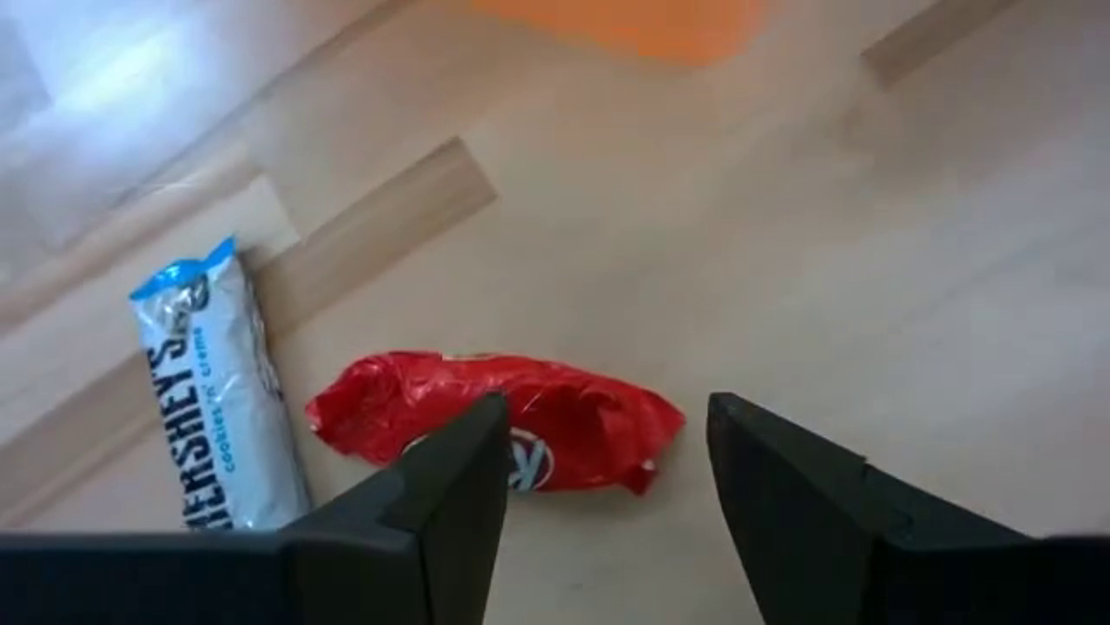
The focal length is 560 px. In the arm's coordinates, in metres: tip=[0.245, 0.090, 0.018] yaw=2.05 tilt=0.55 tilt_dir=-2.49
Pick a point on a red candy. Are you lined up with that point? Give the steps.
Red candy: at (581, 421)
Going straight down, the gripper lands at: (613, 416)
Error right in the picture ≈ -0.007 m
Error up in the picture ≈ -0.001 m
Picture right, in the arm's axes = (cos(yaw), sin(yaw)) = (cos(2.05), sin(2.05)) = (-0.461, 0.887)
Picture up, in the arm's axes = (-sin(yaw), cos(yaw)) = (-0.887, -0.461)
Move = error right × picture right + error up × picture up = -0.007 × (-0.461, 0.887) + (-0.001) × (-0.887, -0.461) = (0.004, -0.006) m
Target = tip + move = (0.245, 0.090) + (0.004, -0.006) = (0.249, 0.084) m
Length of the move = √(0.004² + (-0.006)²) = 0.007 m
Lined up (within 0.02 m)? 0.007 < 0.02, so yes
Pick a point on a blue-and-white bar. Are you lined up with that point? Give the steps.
Blue-and-white bar: at (210, 408)
Going straight down, the gripper lands at: (613, 416)
Error right in the picture ≈ -0.099 m
Error up in the picture ≈ 0.002 m
Picture right, in the arm's axes = (cos(yaw), sin(yaw)) = (cos(2.05), sin(2.05)) = (-0.461, 0.887)
Picture up, in the arm's axes = (-sin(yaw), cos(yaw)) = (-0.887, -0.461)
Move = error right × picture right + error up × picture up = -0.099 × (-0.461, 0.887) + 0.002 × (-0.887, -0.461) = (0.044, -0.089) m
Target = tip + move = (0.245, 0.090) + (0.044, -0.089) = (0.289, 0.001) m
Length of the move = √(0.044² + (-0.089)²) = 0.099 m
Lined up (within 0.02 m)? 0.099 ≥ 0.02, so no
